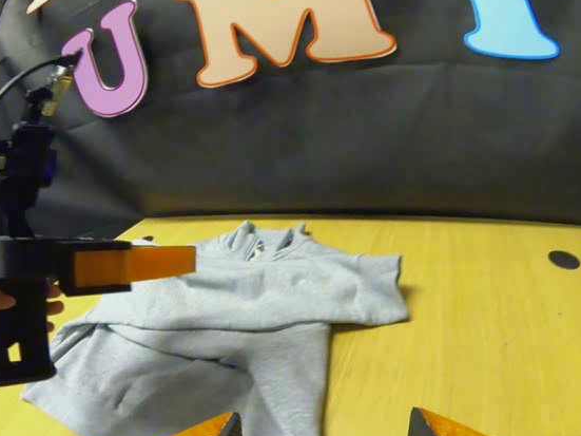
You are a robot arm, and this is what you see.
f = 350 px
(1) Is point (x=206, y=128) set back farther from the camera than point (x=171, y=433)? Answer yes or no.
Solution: yes
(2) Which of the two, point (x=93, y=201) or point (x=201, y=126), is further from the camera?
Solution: point (x=93, y=201)
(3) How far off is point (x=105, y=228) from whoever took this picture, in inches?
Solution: roughly 35.0 inches
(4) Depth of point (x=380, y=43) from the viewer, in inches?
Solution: roughly 20.0 inches
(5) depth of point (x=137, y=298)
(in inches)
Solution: roughly 18.3 inches
